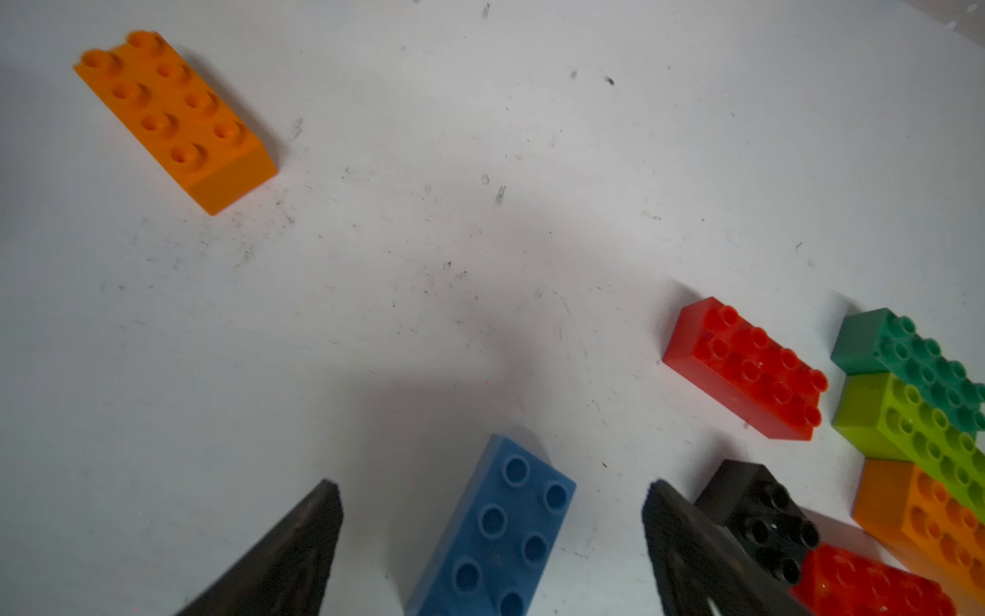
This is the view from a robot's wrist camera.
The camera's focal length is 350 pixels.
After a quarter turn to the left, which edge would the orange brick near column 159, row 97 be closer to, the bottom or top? Bottom
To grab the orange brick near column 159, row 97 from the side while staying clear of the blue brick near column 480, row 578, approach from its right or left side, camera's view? Left
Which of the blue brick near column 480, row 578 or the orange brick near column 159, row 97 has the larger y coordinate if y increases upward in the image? The orange brick
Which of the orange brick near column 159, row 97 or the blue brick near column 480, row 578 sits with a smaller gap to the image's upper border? The orange brick
